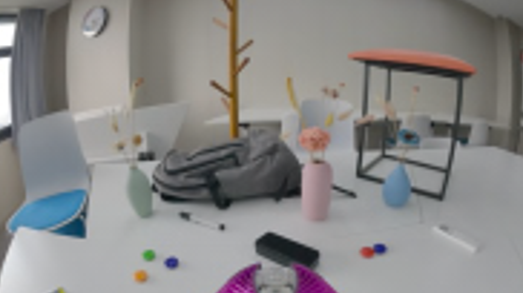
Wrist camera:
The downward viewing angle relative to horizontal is 15°.
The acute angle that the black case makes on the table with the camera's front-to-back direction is 49°.
